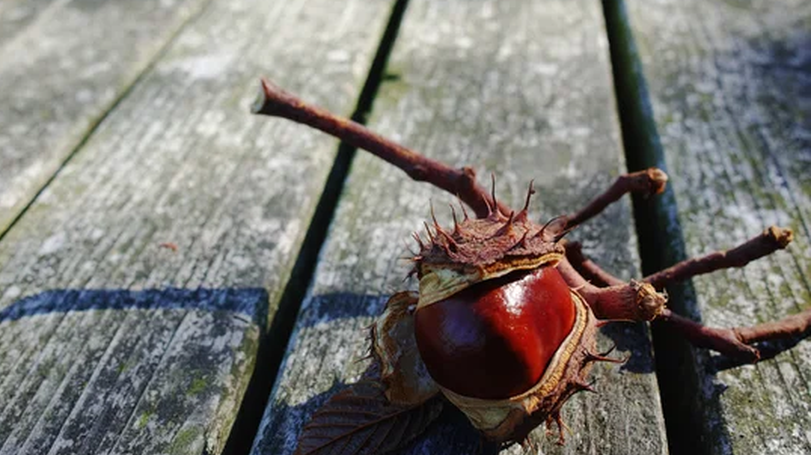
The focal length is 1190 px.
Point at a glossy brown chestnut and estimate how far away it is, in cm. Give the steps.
Location: (496, 333)
Edges: (425, 365), (572, 299)
Apparent size = sqrt((572 - 425)^2 + (365 - 299)^2) = 161 px
Physical size ≈ 3.0 cm
Depth = focal length * physical size / apparent size = 1190 * 3.0 / 161 = 22.2 cm
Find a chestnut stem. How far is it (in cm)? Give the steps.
Location: (379, 148)
Edges: (264, 94), (508, 208)
Apparent size = sqrt((508 - 264)^2 + (208 - 94)^2) = 269 px
Physical size ≈ 6.1 cm
Depth = focal length * physical size / apparent size = 1190 * 6.1 / 269 = 27.0 cm
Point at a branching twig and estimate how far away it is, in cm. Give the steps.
Location: (575, 261)
Edges: (263, 94), (805, 333)
Apparent size = sqrt((805 - 263)^2 + (333 - 94)^2) = 592 px
Physical size ≈ 12.7 cm
Depth = focal length * physical size / apparent size = 1190 * 12.7 / 592 = 25.5 cm
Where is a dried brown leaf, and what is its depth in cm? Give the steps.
Location: (362, 425)
Edges: (296, 446), (442, 403)
Apparent size = sqrt((442 - 296)^2 + (446 - 403)^2) = 152 px
Physical size ≈ 3.1 cm
Depth = focal length * physical size / apparent size = 1190 * 3.1 / 152 = 24.3 cm
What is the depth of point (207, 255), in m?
0.292
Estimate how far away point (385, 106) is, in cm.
34.7
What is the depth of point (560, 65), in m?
0.363
